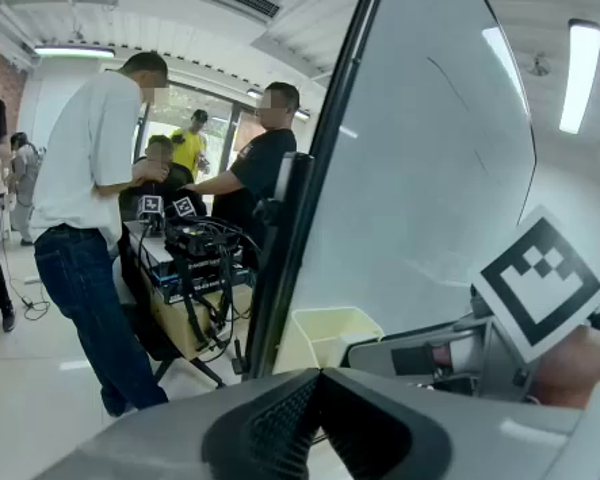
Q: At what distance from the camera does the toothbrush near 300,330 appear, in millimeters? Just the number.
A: Toothbrush not found
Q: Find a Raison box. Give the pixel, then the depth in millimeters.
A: Not in this picture
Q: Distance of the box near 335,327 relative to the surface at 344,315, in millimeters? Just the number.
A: 23
